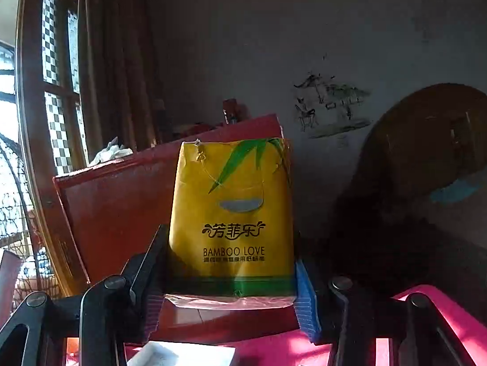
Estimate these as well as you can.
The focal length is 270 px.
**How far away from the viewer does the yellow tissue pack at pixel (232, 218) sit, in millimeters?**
104 mm

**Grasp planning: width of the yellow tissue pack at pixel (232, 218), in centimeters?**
4.8 cm

